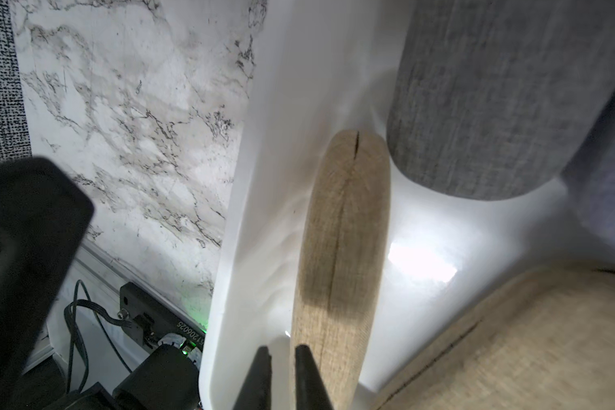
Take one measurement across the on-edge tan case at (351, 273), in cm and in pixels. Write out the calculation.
Real size ≈ 3.2 cm
Endpoints: (298, 265), (381, 279)
Apparent size = √((381 − 298)² + (279 − 265)²) = 84 px
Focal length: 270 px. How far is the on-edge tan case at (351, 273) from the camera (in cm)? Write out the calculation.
Distance from the camera = focal length × real size / apparent size = 270 × 3.2 / 84 = 10.3 cm
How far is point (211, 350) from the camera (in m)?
0.13
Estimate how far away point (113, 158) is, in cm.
23.5
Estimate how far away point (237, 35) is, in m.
0.15
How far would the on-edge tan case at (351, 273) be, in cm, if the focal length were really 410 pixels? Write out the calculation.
Distance from the camera = focal length × real size / apparent size = 410 × 3.2 / 84 = 15.6 cm
